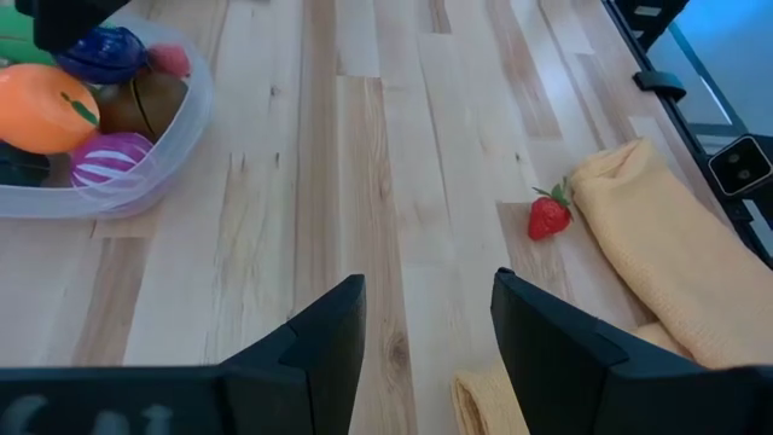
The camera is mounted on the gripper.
**Question:** With 12 o'clock as straight ahead, which is closer to the direction of the small red toy strawberry at (x=551, y=215) for a viewer in front of the camera looking back at it: 9 o'clock or 3 o'clock?
**Answer:** 9 o'clock

**Question:** Which vertical edge of the frame is not the closest one to the small red toy strawberry at (x=551, y=215), right or left?
**Answer:** left

